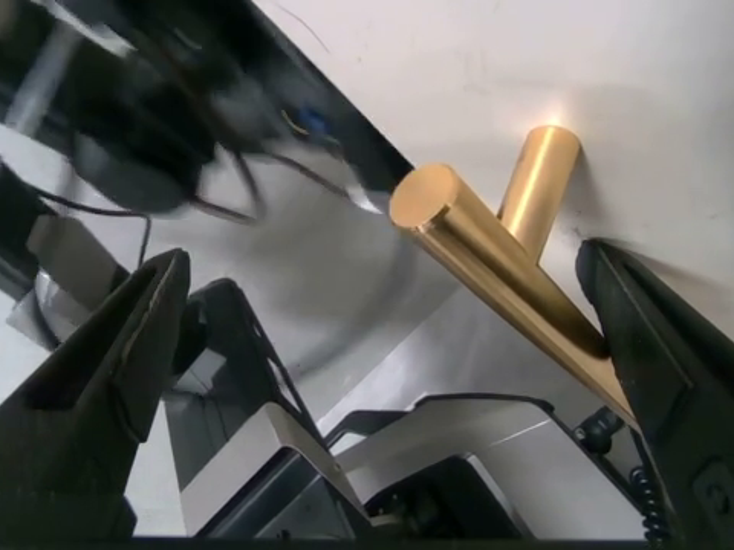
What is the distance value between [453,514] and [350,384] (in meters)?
0.38

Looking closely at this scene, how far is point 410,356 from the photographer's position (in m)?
0.95

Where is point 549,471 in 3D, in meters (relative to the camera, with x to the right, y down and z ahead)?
(0.246, 0.266, 0.688)

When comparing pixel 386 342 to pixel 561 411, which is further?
pixel 386 342

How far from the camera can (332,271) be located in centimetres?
79.9

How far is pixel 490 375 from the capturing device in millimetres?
819

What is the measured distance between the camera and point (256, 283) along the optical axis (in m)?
0.77

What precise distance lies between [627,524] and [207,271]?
63.1cm

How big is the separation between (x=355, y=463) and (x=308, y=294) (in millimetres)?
271

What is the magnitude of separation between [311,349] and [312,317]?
0.08 metres

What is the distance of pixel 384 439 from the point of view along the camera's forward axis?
75.3cm

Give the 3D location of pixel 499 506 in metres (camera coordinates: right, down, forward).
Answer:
(0.176, 0.310, 0.678)

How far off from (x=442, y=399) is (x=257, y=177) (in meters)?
0.43

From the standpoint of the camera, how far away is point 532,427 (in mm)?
731

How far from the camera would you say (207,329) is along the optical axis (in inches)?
26.68

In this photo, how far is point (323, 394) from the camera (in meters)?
1.01

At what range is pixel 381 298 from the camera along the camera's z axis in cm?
87.8

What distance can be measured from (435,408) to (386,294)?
21.0cm

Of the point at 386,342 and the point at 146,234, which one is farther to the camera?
the point at 386,342

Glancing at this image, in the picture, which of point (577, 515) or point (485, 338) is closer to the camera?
point (577, 515)

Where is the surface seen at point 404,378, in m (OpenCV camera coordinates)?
(0.068, 0.193, 0.943)
